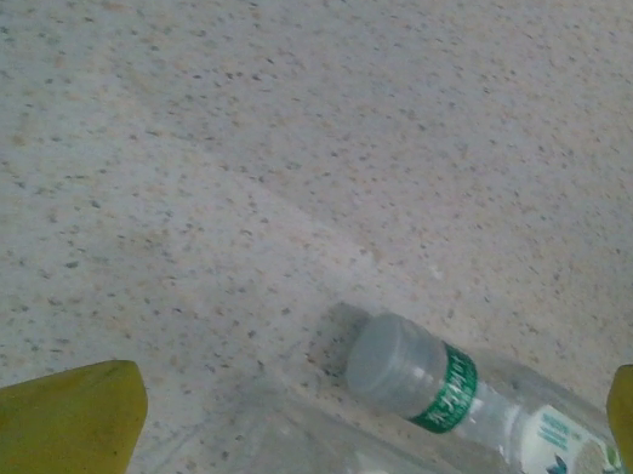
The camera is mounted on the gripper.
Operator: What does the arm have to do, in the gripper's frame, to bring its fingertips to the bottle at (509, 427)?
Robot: 6.0 centimeters to the right, 10.7 centimeters down, 7.7 centimeters forward.
